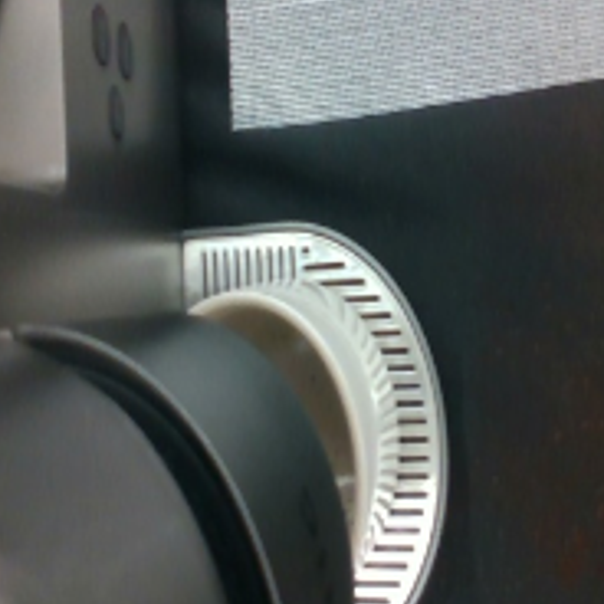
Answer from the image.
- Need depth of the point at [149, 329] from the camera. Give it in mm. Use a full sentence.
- The point at [149, 329] lies at roughly 176 mm from the camera.
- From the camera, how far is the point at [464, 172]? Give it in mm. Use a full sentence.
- The distance from the camera to the point at [464, 172] is 398 mm.
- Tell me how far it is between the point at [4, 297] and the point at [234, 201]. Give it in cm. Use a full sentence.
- From the point at [4, 297] to the point at [234, 201] it is 17.6 cm.
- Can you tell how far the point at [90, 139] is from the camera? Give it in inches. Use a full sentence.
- Along the camera's viewing axis, the point at [90, 139] is 12.4 in out.
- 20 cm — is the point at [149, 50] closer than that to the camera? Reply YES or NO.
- NO
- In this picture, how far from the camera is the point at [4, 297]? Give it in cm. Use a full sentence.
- The z-distance from the camera to the point at [4, 297] is 25.5 cm.
